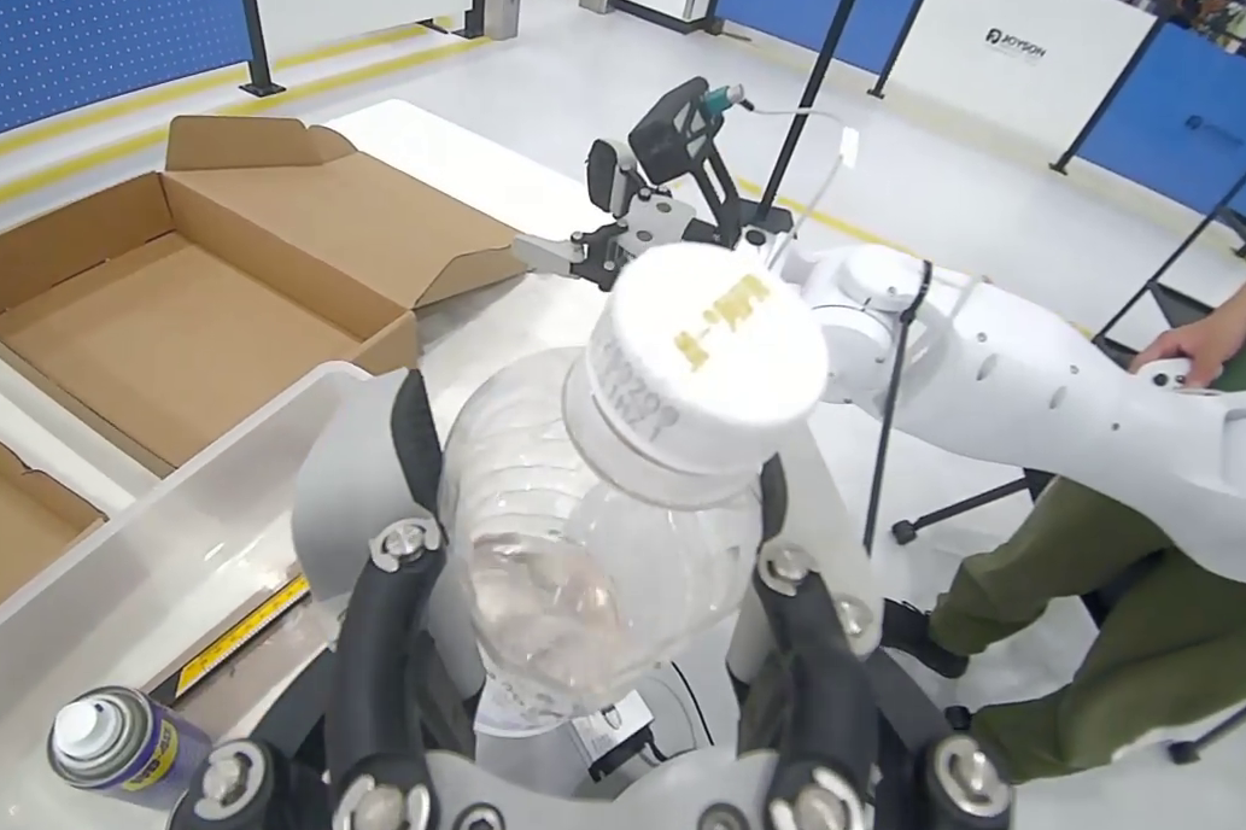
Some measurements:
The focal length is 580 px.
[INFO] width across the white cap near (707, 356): 3.1 centimetres
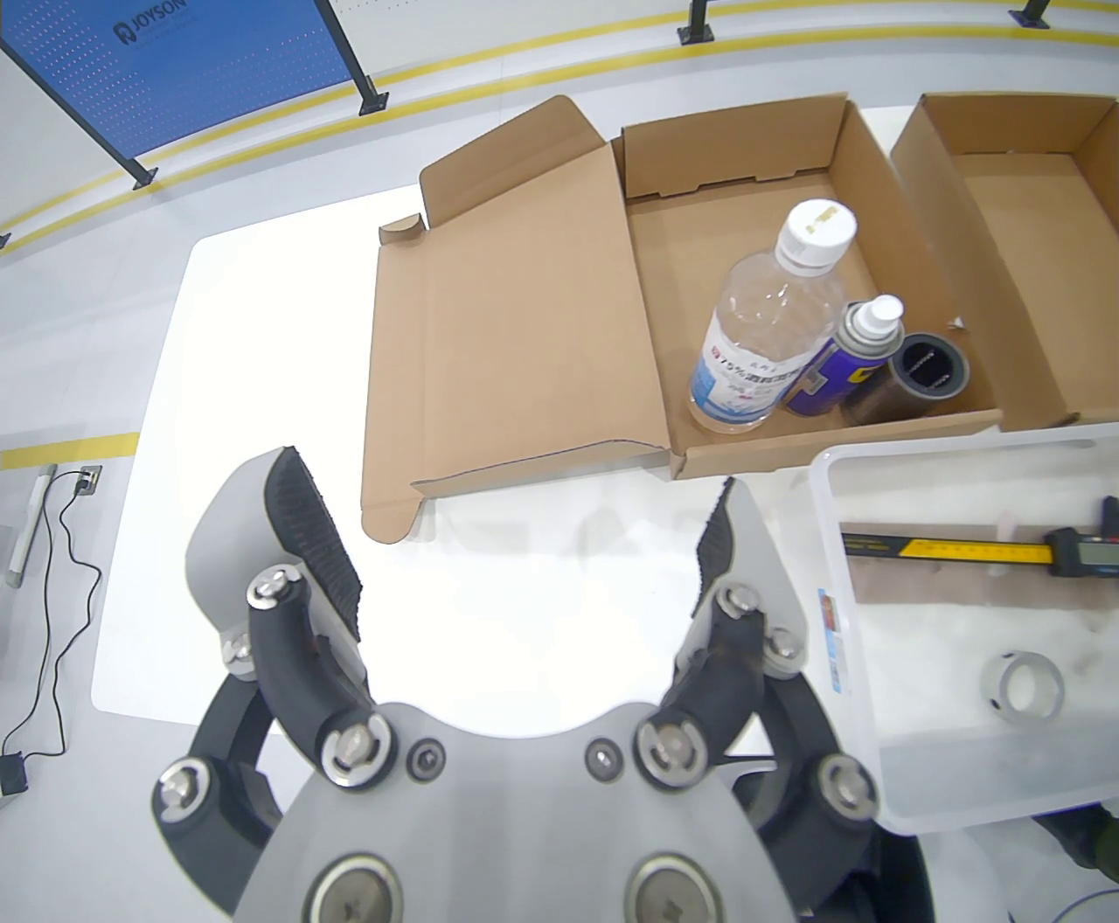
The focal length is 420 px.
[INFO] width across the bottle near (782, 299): 6.2 centimetres
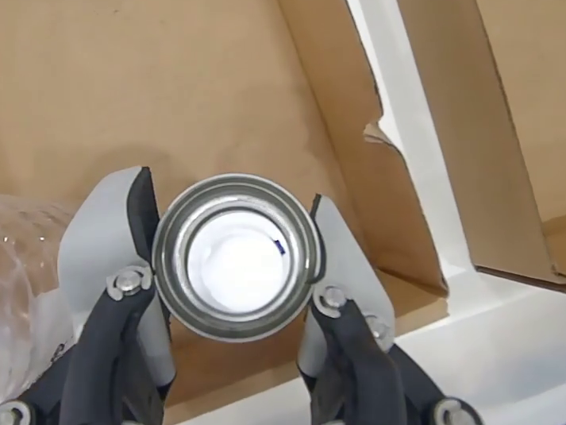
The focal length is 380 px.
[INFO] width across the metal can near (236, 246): 4.7 centimetres
